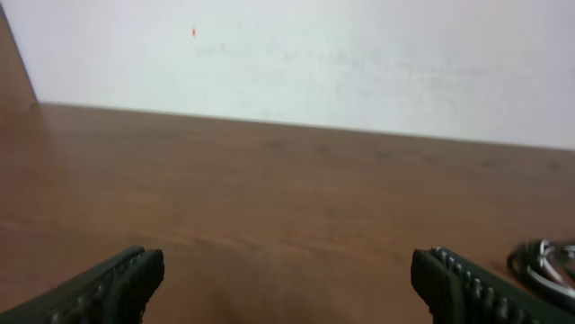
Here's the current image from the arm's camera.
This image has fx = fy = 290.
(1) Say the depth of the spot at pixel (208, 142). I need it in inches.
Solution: 20.5 in.
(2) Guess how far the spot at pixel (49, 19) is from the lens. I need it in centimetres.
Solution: 53.1 cm.
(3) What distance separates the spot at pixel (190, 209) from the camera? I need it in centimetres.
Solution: 36.7 cm.
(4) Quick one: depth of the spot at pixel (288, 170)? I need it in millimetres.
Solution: 465 mm.
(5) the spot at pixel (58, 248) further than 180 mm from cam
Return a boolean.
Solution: True
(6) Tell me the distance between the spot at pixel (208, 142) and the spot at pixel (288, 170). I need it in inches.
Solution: 6.4 in.
